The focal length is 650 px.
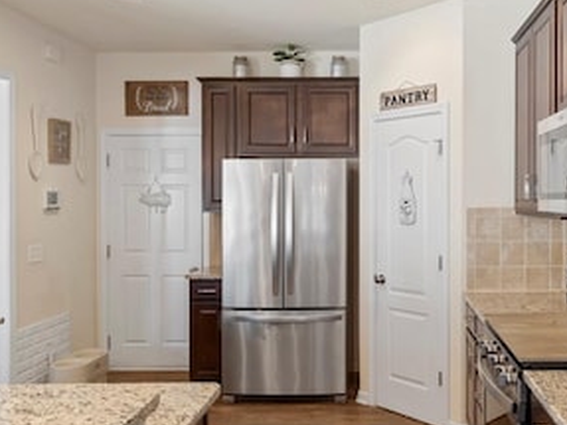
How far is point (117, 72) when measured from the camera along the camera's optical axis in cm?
592

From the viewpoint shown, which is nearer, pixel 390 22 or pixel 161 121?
pixel 390 22

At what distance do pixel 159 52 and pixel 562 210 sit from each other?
14.0 feet

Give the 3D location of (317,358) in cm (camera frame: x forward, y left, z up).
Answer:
(478, -26, -105)

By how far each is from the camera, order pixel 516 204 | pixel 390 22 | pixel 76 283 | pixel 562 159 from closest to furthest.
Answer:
pixel 562 159 < pixel 516 204 < pixel 390 22 < pixel 76 283

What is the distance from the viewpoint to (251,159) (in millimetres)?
5074

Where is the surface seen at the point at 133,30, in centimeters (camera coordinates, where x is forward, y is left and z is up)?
(509, 109, 137)

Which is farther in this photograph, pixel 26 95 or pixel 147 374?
pixel 147 374

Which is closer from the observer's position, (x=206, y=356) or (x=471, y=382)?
(x=471, y=382)

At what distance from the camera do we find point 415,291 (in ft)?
14.0

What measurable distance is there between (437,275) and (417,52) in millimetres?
1476

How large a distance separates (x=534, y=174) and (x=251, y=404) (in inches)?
110

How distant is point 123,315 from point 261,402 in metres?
1.67

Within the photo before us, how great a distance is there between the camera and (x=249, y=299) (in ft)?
16.0

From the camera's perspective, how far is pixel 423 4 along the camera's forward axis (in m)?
4.08

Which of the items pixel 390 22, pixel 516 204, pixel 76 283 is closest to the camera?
pixel 516 204

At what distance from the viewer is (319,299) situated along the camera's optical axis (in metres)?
4.79

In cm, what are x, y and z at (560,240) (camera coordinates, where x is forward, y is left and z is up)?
(369, -165, -17)

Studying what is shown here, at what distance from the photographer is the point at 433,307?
163 inches

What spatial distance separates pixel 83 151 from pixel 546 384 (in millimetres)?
4609

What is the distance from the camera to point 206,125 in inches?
209

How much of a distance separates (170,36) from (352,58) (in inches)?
57.5

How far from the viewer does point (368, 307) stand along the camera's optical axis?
4.68m
